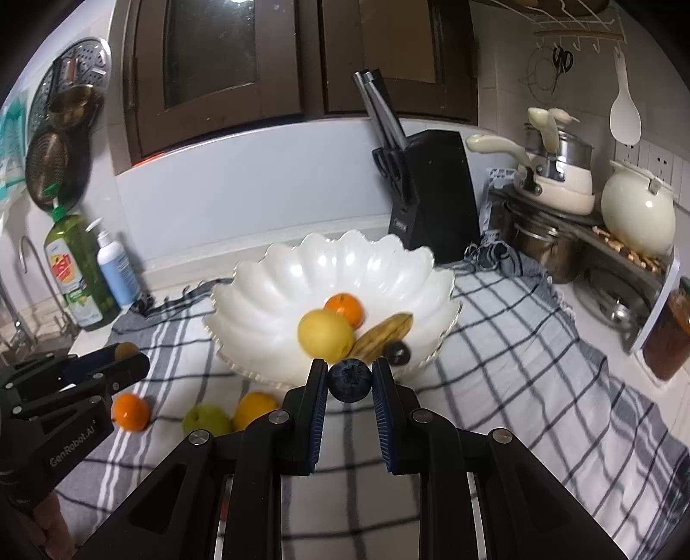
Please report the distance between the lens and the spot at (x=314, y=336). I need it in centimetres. roughly 24.9 centimetres
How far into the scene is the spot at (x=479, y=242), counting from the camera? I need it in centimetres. roughly 44.4 centimetres
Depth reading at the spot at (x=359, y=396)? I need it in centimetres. roughly 11.3 centimetres
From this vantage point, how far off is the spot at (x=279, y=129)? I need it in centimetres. roughly 36.5 centimetres
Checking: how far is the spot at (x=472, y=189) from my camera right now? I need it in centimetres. roughly 37.7 centimetres
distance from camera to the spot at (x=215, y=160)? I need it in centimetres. roughly 36.5 centimetres
